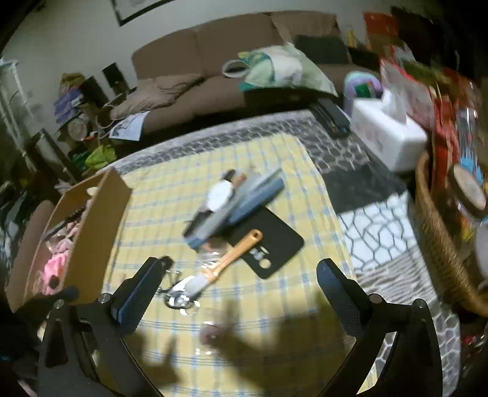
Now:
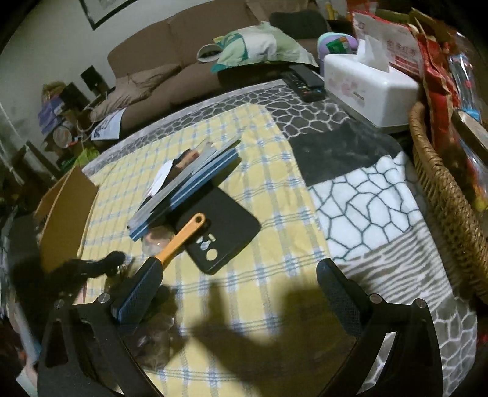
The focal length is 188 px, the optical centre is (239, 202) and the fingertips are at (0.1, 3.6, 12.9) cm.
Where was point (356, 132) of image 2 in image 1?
[374, 174]
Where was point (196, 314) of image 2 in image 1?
[253, 310]
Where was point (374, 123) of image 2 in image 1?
[388, 167]
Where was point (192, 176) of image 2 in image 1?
[248, 198]
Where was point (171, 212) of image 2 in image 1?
[230, 226]
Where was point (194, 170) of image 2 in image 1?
[247, 192]
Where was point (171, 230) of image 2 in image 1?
[227, 241]
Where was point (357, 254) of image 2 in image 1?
[370, 267]
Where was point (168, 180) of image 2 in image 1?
[228, 199]
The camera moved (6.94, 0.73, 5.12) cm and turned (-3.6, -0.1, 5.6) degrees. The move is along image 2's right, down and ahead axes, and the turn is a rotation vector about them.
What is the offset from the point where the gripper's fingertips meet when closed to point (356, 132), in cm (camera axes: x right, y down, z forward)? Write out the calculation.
Same point in image 1: (374, 174)
Lens distortion: too large to triangulate
Estimated depth ≈ 22.0 cm
Right of the camera ≈ 17.0 cm
Down from the camera ≈ -10.1 cm
From the fingertips = (right, down, depth) - fingertips = (17.0, -10.1, 22.0) - (0.1, 3.6, 12.9) = (16.9, -13.7, 9.1) cm
Between the fingers? no
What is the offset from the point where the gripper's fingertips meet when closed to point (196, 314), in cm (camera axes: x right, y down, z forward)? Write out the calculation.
Same point in image 1: (253, 310)
Lens distortion: too large to triangulate
Estimated depth ≈ 15.3 cm
Right of the camera ≈ -4.1 cm
Down from the camera ≈ 10.6 cm
From the fingertips = (right, down, depth) - fingertips = (-4.1, 10.6, 15.3) - (0.1, 3.6, 12.9) = (-4.2, 7.0, 2.4) cm
Between the fingers? no
